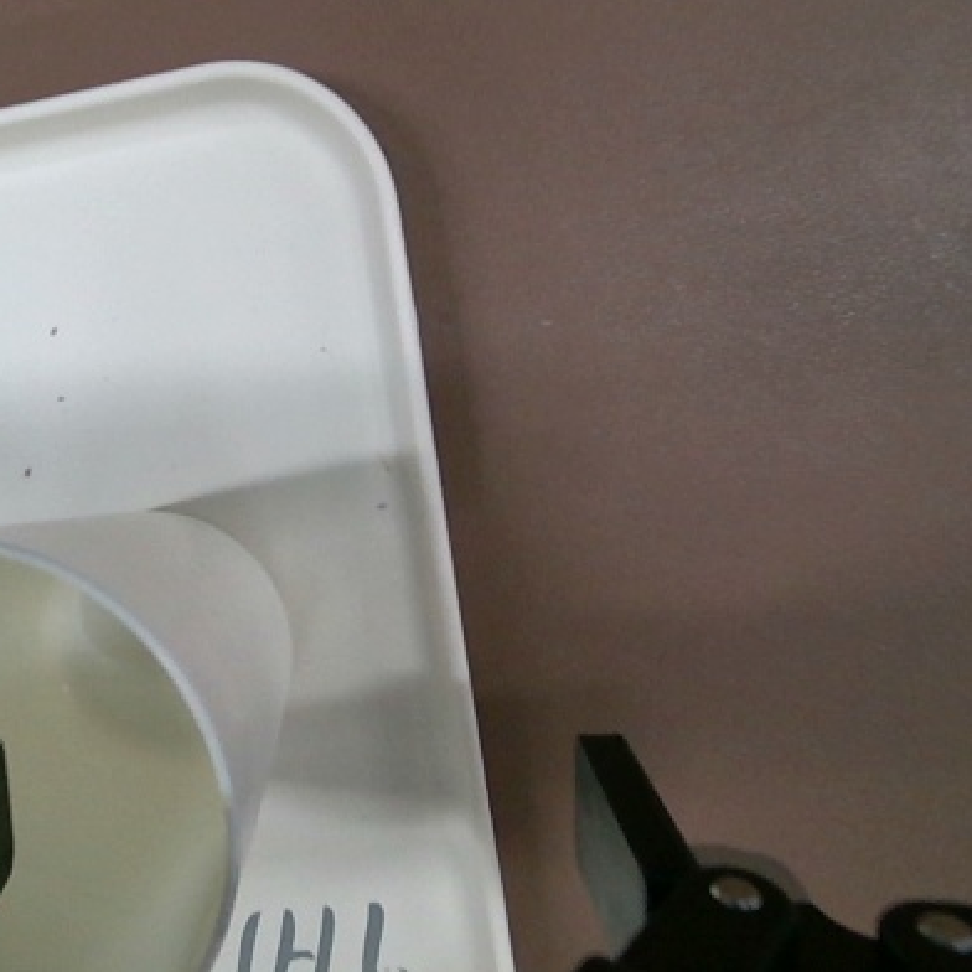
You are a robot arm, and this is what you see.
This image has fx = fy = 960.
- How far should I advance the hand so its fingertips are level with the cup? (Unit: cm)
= 4.6
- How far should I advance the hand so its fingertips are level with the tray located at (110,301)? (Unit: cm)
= 5.3
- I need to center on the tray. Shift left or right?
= left
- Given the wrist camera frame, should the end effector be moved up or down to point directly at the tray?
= up
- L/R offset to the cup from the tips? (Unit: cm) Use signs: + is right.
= -4.1
